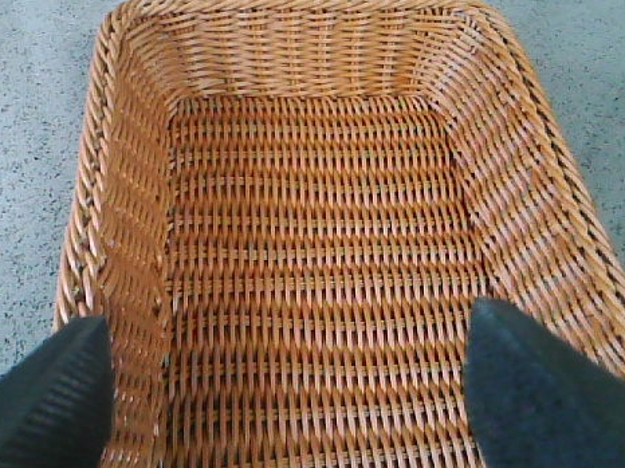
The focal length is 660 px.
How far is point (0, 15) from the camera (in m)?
0.47
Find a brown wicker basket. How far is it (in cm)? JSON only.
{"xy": [314, 168], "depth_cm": 39.1}
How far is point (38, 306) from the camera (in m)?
0.33
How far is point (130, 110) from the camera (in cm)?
36.3
